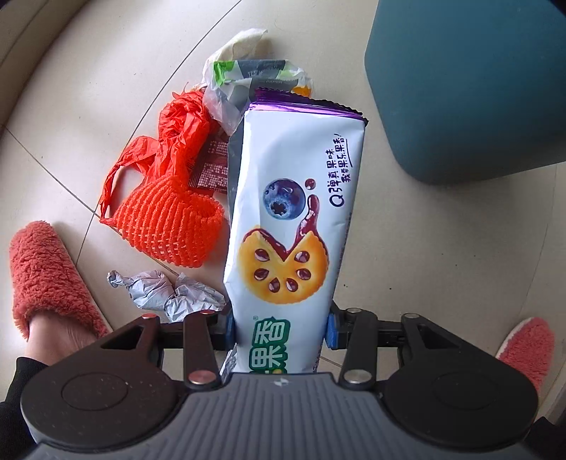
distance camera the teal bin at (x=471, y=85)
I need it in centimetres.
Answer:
~11.4cm.
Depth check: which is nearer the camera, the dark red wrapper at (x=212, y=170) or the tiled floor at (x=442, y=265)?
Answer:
The dark red wrapper.
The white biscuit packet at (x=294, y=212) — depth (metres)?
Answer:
~0.094m.
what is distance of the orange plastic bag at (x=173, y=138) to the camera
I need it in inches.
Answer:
~9.1in.
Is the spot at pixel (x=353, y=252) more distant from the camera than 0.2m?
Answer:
Yep.
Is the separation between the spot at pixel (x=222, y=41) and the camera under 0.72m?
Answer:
Yep.
